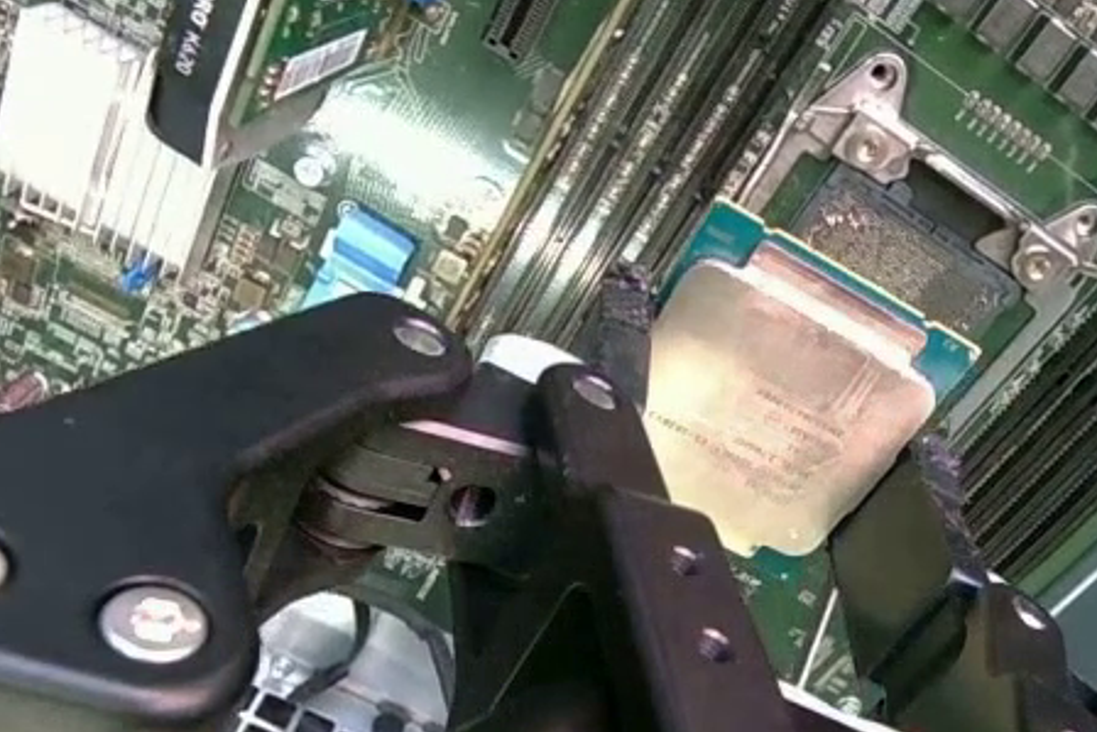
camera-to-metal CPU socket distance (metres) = 0.142
